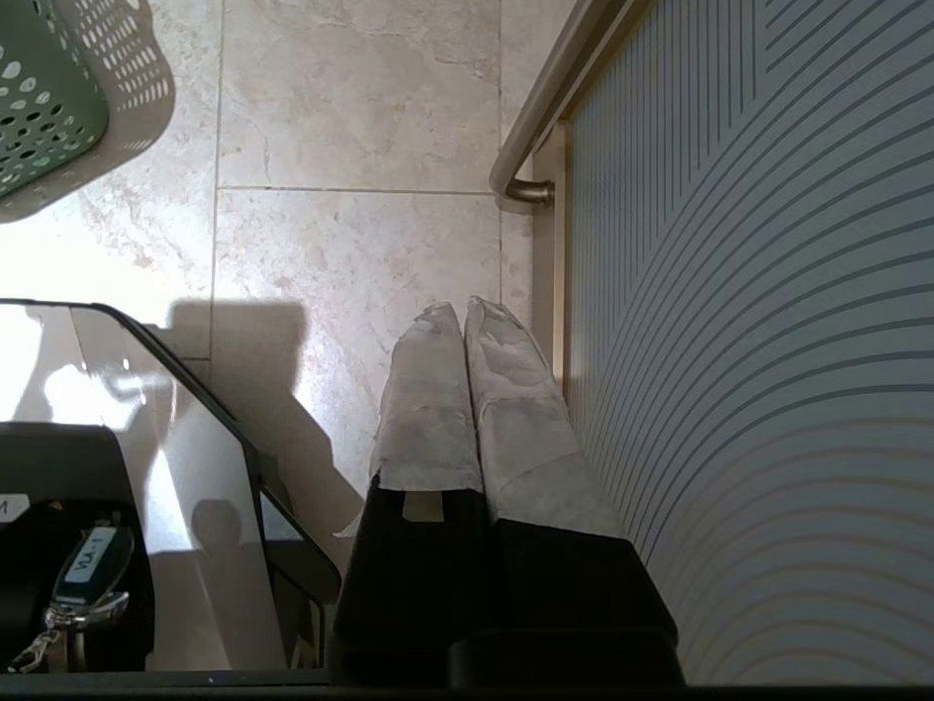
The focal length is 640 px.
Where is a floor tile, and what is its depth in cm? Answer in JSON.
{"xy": [360, 68], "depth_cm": 74.6}
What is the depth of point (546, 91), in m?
0.447
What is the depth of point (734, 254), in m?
0.331
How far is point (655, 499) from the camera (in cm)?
41.7
